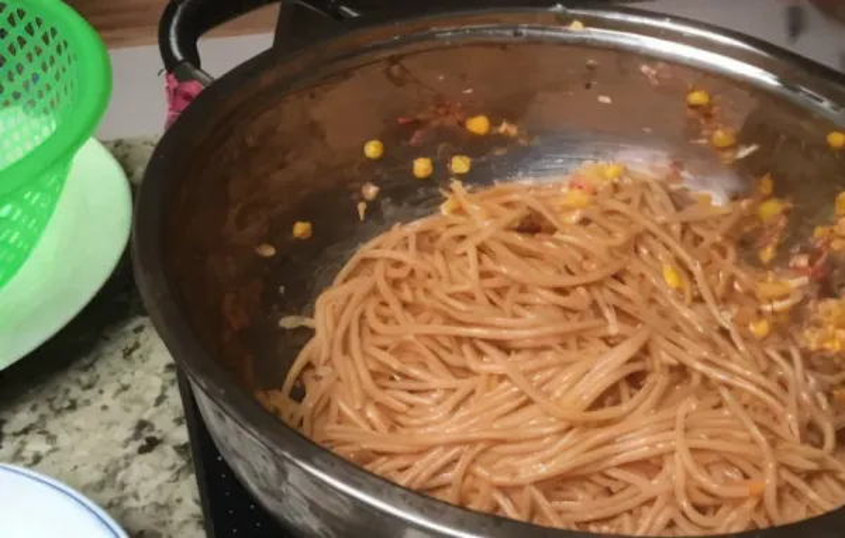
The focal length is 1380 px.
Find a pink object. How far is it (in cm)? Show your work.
Position in the image: (179, 96)
Opposite edges: (166, 127), (189, 80)
Apparent span = sqrt((189 - 166)^2 + (127 - 80)^2) = 52 px
Real span ≈ 2.7 cm
Depth = focal length * real span / apparent span = 1380 * 2.7 / 52 = 71.7 cm
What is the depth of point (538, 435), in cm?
69.0
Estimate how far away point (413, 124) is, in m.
0.81
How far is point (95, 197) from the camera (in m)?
0.74
